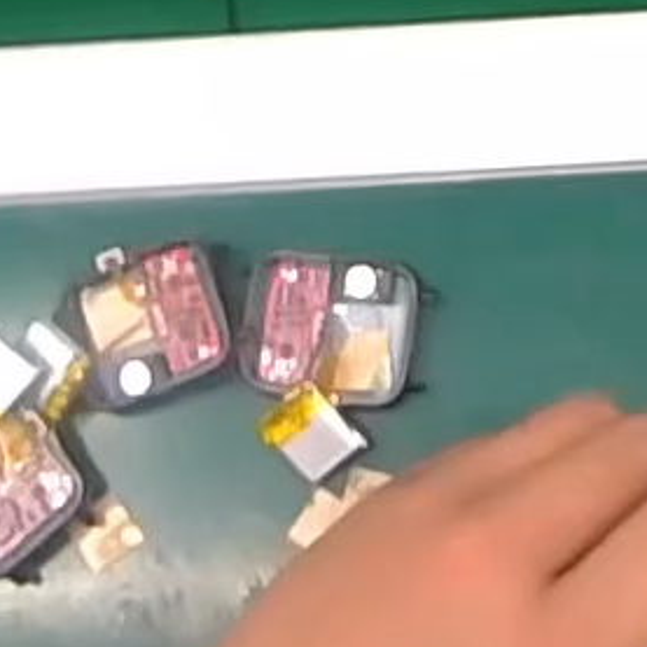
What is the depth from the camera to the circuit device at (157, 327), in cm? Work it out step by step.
Opposite edges: (111, 248), (163, 399)
Physical size across the line of sight ≈ 4.0 cm
Size in the image = sqrt((163 - 111)^2 + (399 - 248)^2) = 160 px
Focal length ≈ 1410 px
Depth = focal length * physical size / size in the image = 1410 * 4.0 / 160 = 35.2 cm
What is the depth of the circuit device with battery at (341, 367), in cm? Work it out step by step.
Opposite edges: (321, 255), (321, 486)
Physical size across the line of sight ≈ 5.7 cm
Size in the image = 486 - 255 = 231 px
Depth = focal length * physical size / size in the image = 1410 * 5.7 / 231 = 34.8 cm
